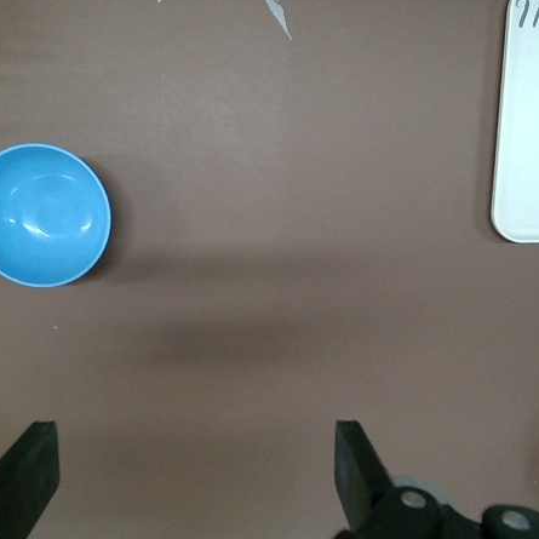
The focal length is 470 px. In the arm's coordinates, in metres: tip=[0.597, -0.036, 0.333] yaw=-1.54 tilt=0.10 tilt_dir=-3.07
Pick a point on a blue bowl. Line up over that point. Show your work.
Blue bowl: at (36, 202)
Going straight down, the gripper lands at: (216, 252)
Error right in the image ≈ -0.180 m
Error up in the image ≈ 0.059 m
Image right, in the arm's axes = (cos(yaw), sin(yaw)) = (cos(-1.54), sin(-1.54)) = (0.031, -1.000)
Image up, in the arm's axes = (-sin(yaw), cos(yaw)) = (1.000, 0.031)
Move = error right * image right + error up * image up = -0.180 * (0.031, -1.000) + 0.059 * (1.000, 0.031) = (0.053, 0.182) m
Goal = tip + move = (0.597, -0.036) + (0.053, 0.182) = (0.650, 0.146) m
Distance to move = sqrt(0.053^2 + 0.182^2) = 0.190 m
Lined up to begin with (within 0.02 m)? 0.190 >= 0.02, so no
